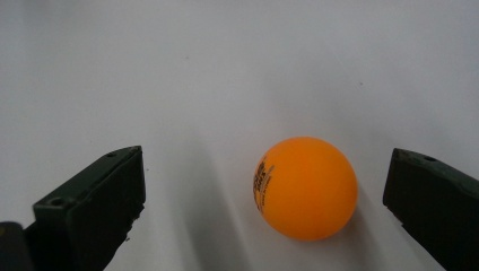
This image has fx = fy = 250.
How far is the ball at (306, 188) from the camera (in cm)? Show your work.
Actual size ≈ 3.6 cm
Opposite edges: (253, 188), (357, 188)
Apparent size = 357 − 253 = 104 px
Distance = focal length × actual size ÷ apparent size = 250 × 3.6 ÷ 104 = 8.7 cm
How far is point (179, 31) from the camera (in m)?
0.163
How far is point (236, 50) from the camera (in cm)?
15.2
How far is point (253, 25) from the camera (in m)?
0.159
